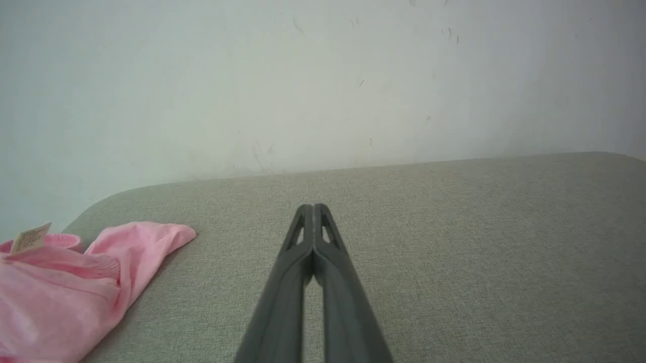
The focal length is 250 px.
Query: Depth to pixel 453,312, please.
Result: 211 millimetres
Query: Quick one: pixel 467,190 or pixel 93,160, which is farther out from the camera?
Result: pixel 93,160
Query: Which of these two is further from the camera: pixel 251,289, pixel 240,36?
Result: pixel 240,36
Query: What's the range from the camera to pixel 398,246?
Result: 273 millimetres
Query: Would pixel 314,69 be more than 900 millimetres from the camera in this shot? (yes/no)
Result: no
